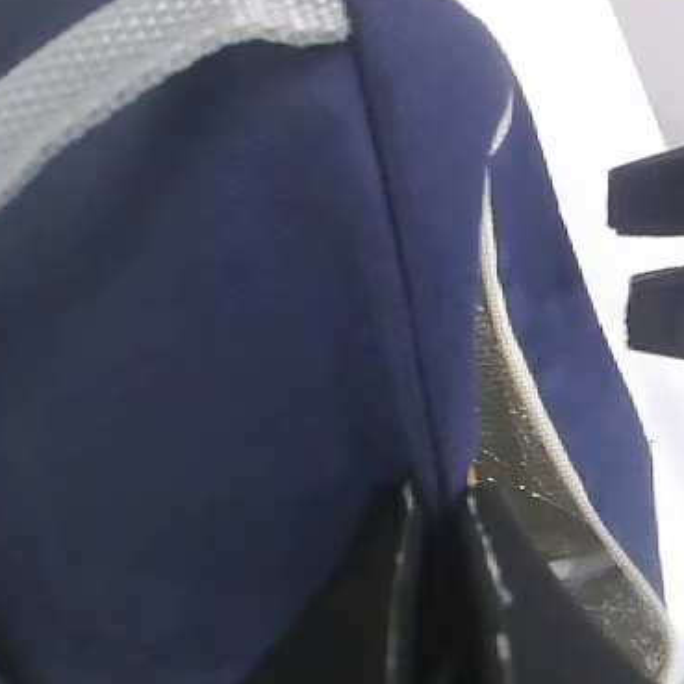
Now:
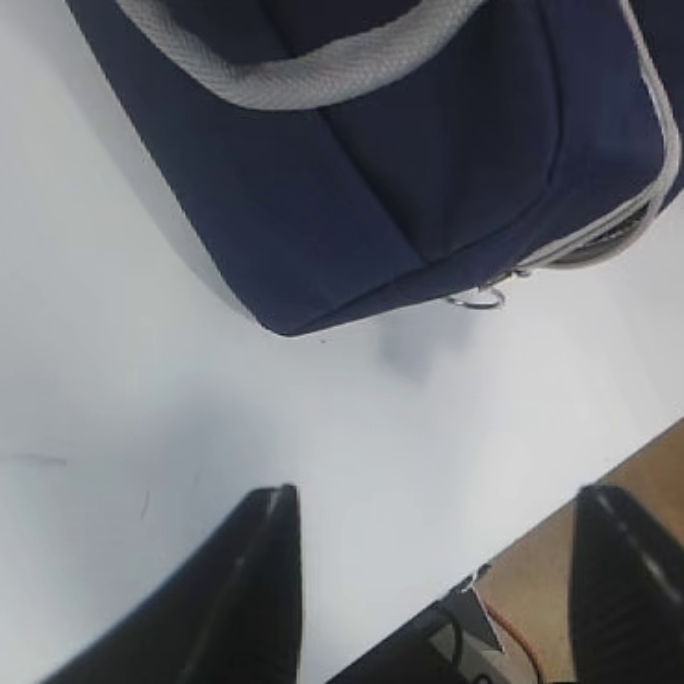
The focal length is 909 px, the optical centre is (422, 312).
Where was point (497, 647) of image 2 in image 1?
out of view
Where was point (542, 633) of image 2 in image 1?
out of view
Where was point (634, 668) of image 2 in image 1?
on the gripper
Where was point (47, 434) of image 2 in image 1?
out of view
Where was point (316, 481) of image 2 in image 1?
out of view
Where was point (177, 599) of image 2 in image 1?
on the gripper
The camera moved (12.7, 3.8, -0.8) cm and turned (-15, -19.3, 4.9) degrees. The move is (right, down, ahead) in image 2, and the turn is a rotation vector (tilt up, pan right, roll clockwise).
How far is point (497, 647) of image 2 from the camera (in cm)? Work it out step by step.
Same point in image 1: out of view, so can't triangulate
Depth by eye: about 102.9 cm
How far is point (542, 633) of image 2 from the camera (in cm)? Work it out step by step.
Same point in image 1: out of view, so can't triangulate
Depth by eye: about 128.2 cm
